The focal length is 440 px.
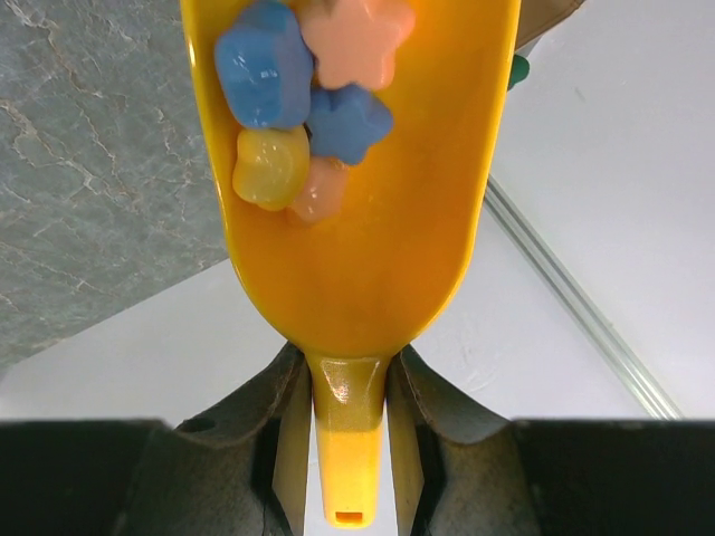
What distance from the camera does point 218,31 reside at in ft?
0.278

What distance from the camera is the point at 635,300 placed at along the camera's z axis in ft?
2.072

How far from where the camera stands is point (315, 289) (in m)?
0.113

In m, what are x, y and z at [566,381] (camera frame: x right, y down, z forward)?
(0.317, 0.168, 0.651)

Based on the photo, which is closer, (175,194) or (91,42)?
(91,42)

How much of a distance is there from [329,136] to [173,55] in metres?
0.203

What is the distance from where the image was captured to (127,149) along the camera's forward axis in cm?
28.9

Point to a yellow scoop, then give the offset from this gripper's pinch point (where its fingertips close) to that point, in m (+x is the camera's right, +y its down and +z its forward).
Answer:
(369, 245), offset (0.005, -0.027, -0.037)

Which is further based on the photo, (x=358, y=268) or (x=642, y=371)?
(x=642, y=371)

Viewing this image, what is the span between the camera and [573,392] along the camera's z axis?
0.647 meters

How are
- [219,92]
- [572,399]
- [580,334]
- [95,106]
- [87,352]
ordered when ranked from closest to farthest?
[219,92]
[95,106]
[87,352]
[572,399]
[580,334]

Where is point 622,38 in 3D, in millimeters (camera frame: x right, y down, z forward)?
(299, -258, 483)

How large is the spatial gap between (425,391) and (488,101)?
63 millimetres

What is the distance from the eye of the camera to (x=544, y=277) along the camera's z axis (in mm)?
710

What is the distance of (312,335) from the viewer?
0.114 m

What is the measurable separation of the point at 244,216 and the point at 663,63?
1.804 ft

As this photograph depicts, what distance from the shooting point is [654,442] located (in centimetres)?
3.3

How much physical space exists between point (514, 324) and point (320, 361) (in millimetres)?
608
